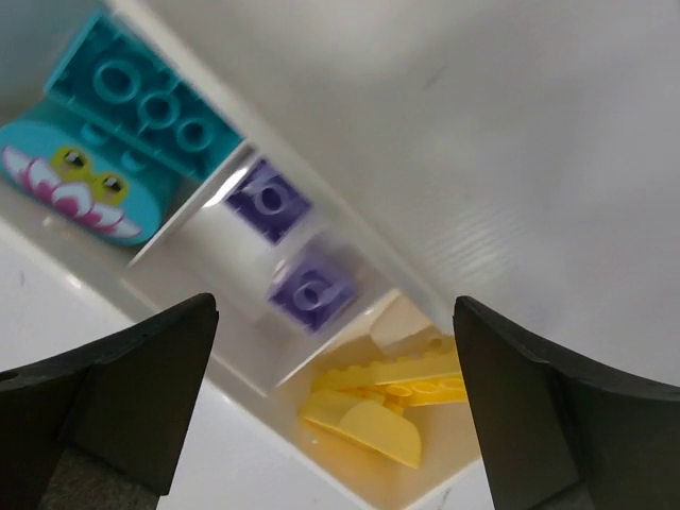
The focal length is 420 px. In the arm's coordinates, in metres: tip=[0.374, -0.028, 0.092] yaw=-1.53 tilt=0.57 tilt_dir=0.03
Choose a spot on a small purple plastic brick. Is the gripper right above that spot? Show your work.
Small purple plastic brick: pixel (266, 199)
Going straight down, the gripper lands at: (338, 248)
Gap right in the image ≈ -0.032 m
Gap up in the image ≈ 0.030 m
Image right, in the arm's axes = (cos(yaw), sin(yaw)) = (cos(-1.53), sin(-1.53)) = (0.041, -0.999)
Image up, in the arm's axes = (-sin(yaw), cos(yaw)) = (0.999, 0.041)
Move = gap right × image right + gap up × image up = -0.032 × (0.041, -0.999) + 0.030 × (0.999, 0.041) = (0.029, 0.033) m
Target = tip + move = (0.374, -0.028) + (0.029, 0.033) = (0.403, 0.005) m
Distance to move = √(0.029² + 0.033²) = 0.044 m
Lined up (within 0.02 m)? 0.044 ≥ 0.02, so no
